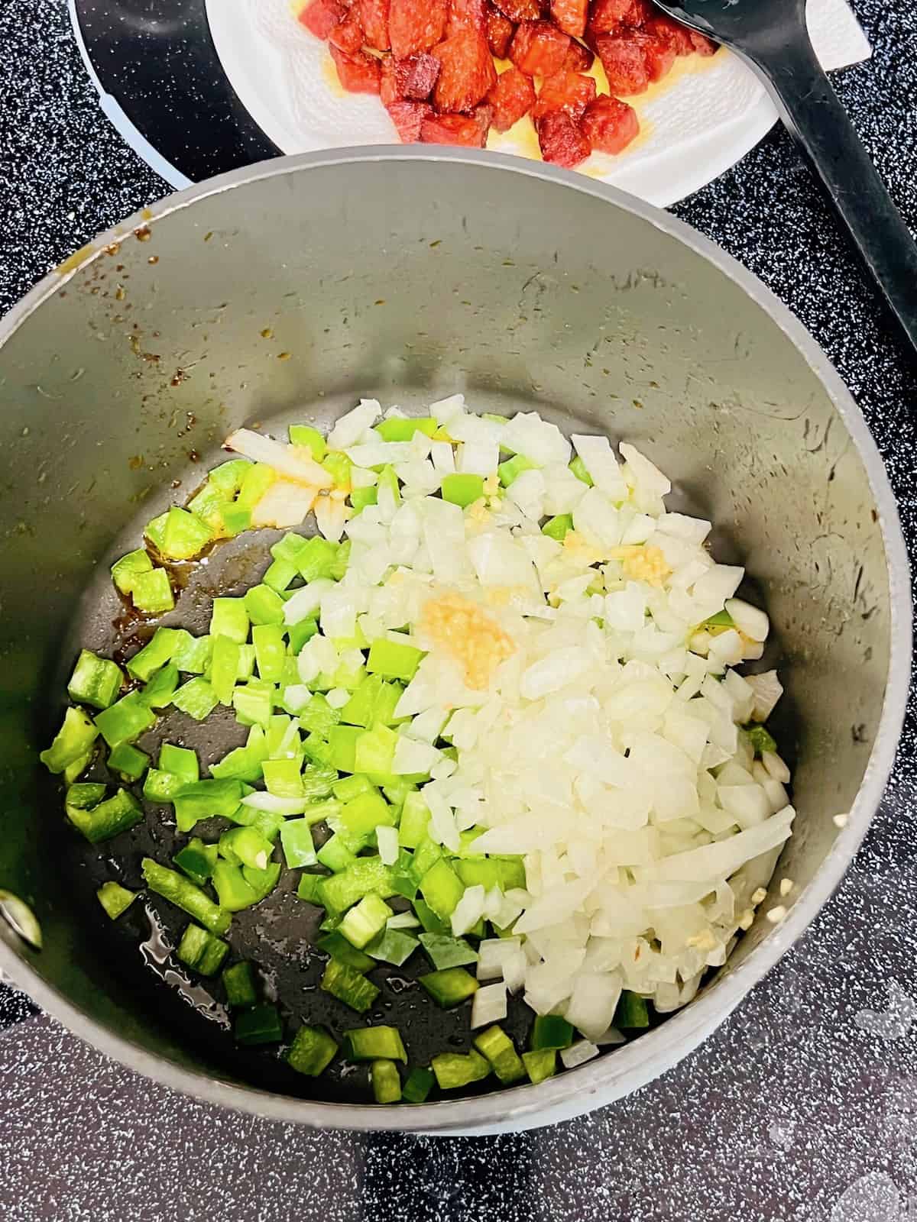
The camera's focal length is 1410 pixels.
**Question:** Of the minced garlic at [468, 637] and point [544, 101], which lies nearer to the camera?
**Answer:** the minced garlic at [468, 637]

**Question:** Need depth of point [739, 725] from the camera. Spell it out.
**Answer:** thirty-nine centimetres

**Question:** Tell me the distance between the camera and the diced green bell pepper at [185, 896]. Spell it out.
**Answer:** thirty-eight centimetres

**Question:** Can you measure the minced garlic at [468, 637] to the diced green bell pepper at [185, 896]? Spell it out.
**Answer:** ten centimetres

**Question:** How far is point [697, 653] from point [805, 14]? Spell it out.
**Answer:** twenty-one centimetres

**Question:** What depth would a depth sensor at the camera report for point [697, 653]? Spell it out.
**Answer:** forty centimetres

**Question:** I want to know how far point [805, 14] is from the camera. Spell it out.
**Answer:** forty-four centimetres

